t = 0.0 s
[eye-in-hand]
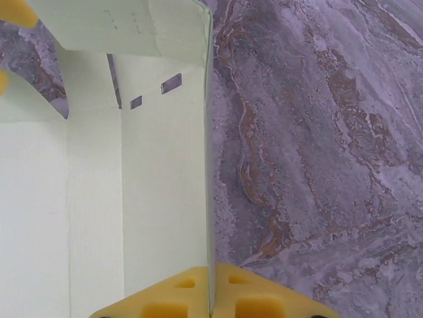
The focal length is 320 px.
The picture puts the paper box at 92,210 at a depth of 18.9 centimetres.
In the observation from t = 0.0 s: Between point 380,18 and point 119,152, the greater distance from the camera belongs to point 380,18.
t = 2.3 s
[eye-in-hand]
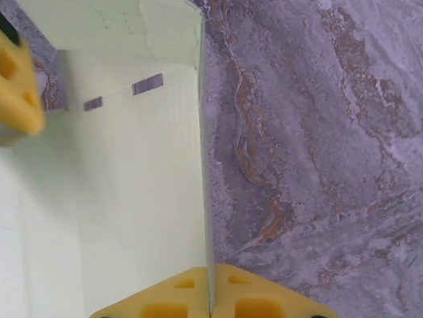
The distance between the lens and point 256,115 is 23.7 centimetres.
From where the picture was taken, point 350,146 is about 23.8 centimetres away.
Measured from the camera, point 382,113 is 24.6 centimetres away.
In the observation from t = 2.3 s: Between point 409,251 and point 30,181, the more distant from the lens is point 409,251.
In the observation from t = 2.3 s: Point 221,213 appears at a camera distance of 22.0 centimetres.
